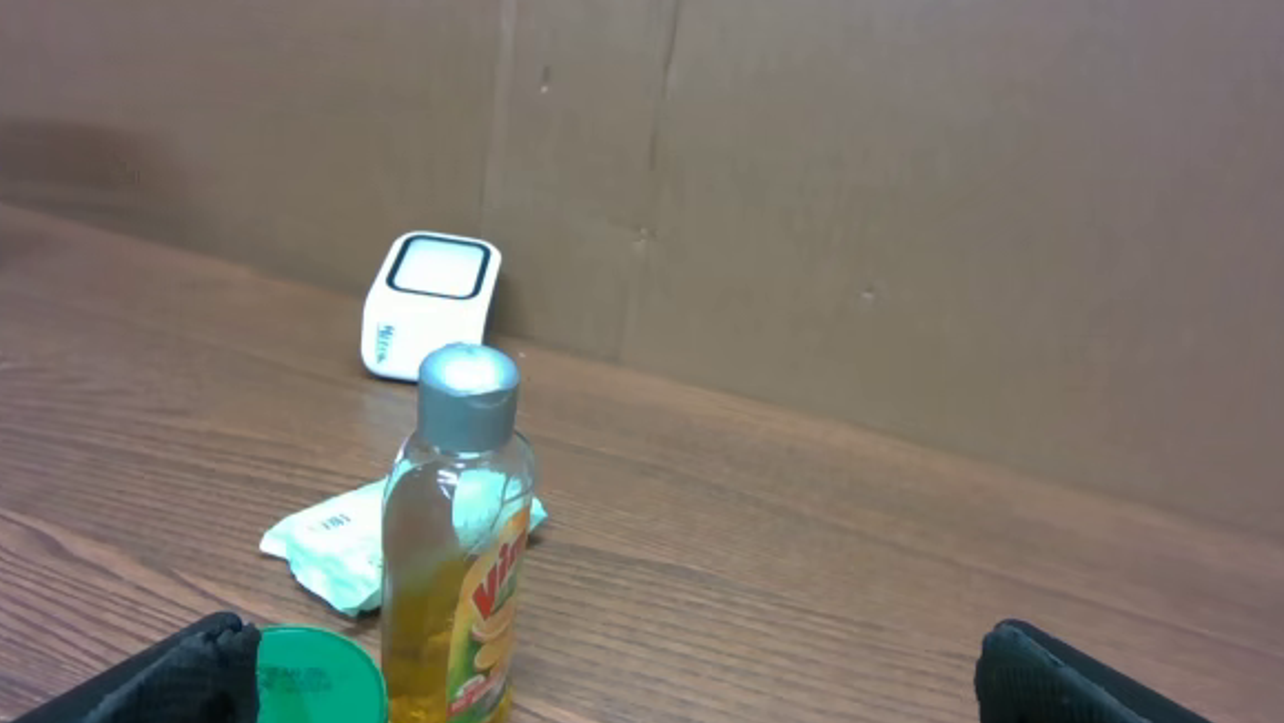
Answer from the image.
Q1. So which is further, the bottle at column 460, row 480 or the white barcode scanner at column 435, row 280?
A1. The white barcode scanner sits farther back.

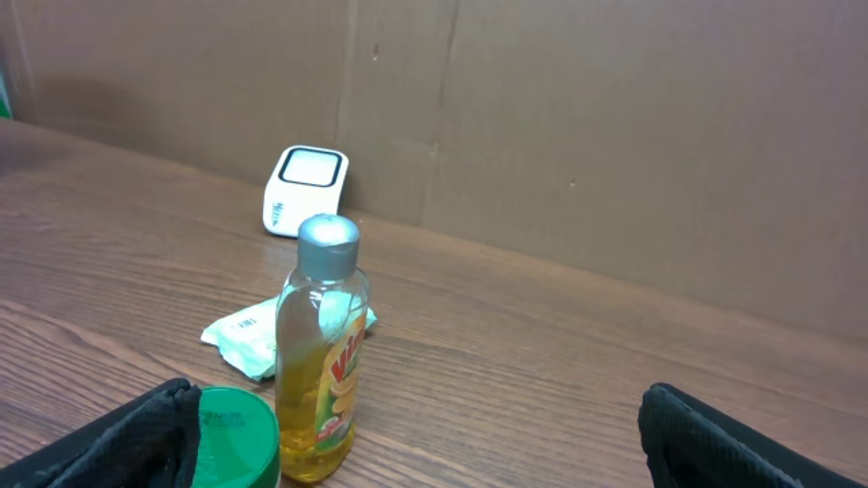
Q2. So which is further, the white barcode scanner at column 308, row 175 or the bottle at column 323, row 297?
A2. The white barcode scanner sits farther back.

